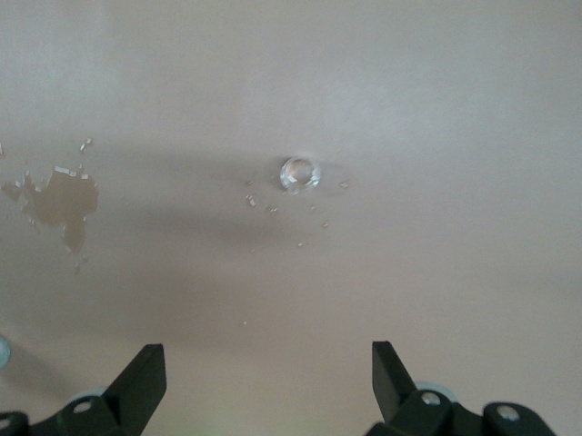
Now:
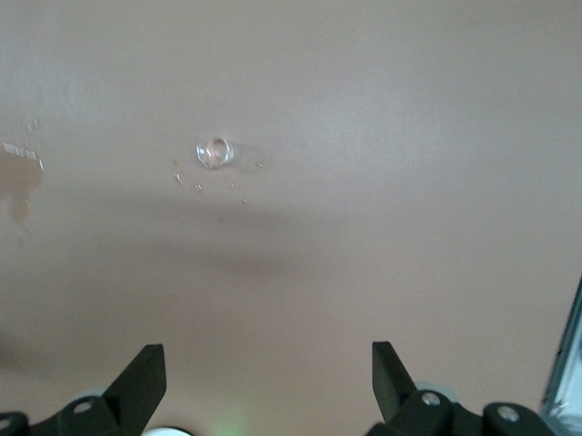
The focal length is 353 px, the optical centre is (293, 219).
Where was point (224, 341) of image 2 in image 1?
[298, 372]
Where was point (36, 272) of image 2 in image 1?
[95, 302]
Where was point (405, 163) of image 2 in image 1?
[509, 182]
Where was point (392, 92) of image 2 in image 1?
[500, 100]
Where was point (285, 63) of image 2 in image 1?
[376, 67]
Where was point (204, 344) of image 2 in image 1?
[277, 375]
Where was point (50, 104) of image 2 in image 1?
[104, 120]
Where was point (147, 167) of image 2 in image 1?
[216, 189]
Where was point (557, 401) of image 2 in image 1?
out of view
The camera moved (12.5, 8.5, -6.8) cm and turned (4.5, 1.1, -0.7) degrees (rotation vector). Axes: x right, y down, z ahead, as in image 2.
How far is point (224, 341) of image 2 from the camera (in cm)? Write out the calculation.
Match in image 1: (298, 372)
Lens distortion: small
With the camera's turn undone = (298, 372) rotated by (-4.5, -1.1, 0.7) degrees = (289, 406)
Disparity in x = 289 - 224 = 65 px
Pixels from centre = 289 - 293 = -4 px
Depth = (focal length * move right - pixels from centre * move ahead) / disparity = (353 * 12.5 - (-4) * (-6.8)) / 65 = (4412.5 - 27.2) / 65 = 4385.3 / 65 = 67.5 cm
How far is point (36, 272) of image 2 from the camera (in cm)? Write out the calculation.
Match in image 1: (95, 302)
Lens distortion: small
With the camera's turn undone = (95, 302) rotated by (-4.5, -1.1, 0.7) degrees = (80, 330)
Disparity in y = 330 - 272 = 58 px
Pixels from centre = 330 - 219 = 111 px
Depth = (focal length * move down - pixels from centre * move ahead) / disparity = (353 * 8.5 - 111 * (-6.8)) / 58 = (3000.5 - (-754.8)) / 58 = 3755.3 / 58 = 64.7 cm
